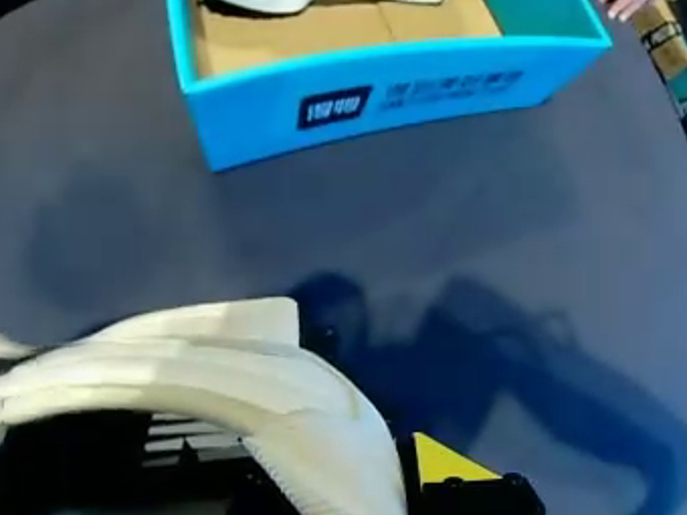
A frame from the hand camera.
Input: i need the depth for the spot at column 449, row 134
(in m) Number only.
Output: 0.415
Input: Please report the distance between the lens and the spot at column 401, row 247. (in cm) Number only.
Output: 38.7
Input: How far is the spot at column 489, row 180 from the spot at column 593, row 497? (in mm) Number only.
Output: 391
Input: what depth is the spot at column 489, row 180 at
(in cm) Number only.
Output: 41.4
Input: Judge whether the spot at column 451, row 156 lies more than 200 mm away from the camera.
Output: yep
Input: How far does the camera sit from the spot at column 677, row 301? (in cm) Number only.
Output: 43.9
